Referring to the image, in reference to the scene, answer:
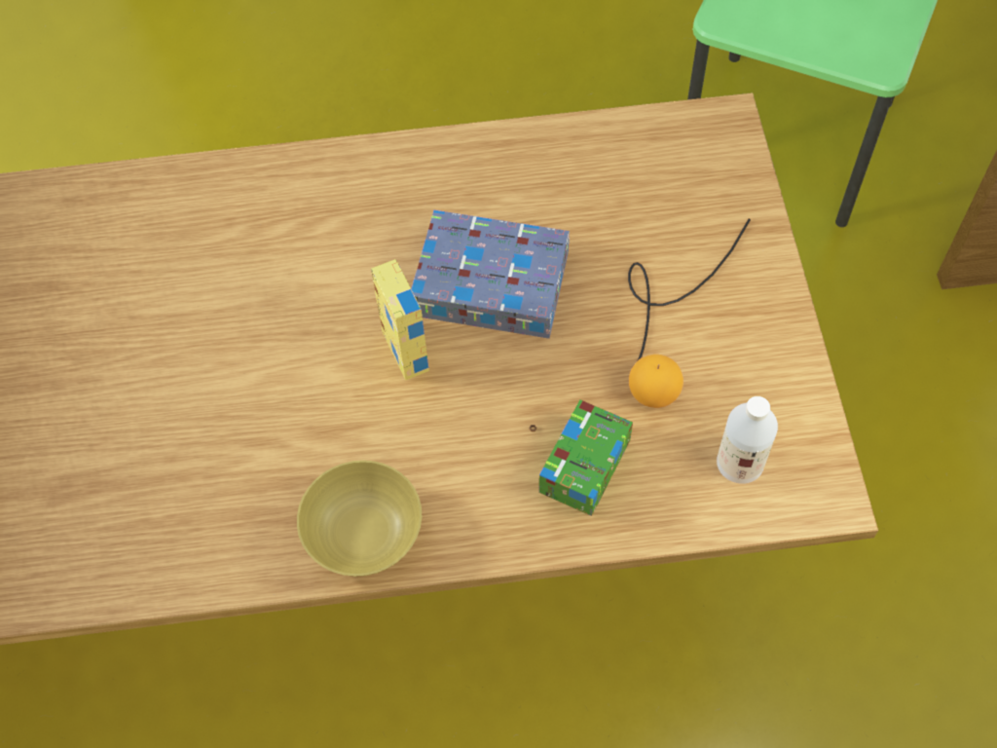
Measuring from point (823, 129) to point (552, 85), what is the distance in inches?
25.73

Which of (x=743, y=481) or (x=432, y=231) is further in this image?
(x=432, y=231)

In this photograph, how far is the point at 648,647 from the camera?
2.487m

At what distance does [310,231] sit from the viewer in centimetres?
210.9

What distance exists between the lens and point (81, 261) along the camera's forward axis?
2.088 m

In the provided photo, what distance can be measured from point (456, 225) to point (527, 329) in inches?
7.97

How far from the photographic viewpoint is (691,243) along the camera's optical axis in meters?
2.084

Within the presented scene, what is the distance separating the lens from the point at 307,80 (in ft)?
10.528

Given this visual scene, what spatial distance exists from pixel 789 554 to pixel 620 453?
843mm

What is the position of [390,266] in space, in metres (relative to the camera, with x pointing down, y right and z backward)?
(-0.153, -0.153, -1.861)

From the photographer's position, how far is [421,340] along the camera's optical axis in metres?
1.894

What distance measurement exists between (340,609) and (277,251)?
2.586 feet

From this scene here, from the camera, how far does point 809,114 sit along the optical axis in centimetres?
312.6

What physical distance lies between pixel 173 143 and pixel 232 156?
100.2cm

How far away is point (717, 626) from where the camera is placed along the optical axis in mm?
2504

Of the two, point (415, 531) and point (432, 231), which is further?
point (432, 231)

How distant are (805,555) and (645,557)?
85.6 centimetres

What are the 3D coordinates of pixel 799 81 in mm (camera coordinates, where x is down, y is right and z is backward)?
(-708, 730, -3178)

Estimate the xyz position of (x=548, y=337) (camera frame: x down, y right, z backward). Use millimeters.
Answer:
(-56, 76, -1997)

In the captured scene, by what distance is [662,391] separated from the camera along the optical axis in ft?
6.176

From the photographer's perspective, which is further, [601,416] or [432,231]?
[432,231]
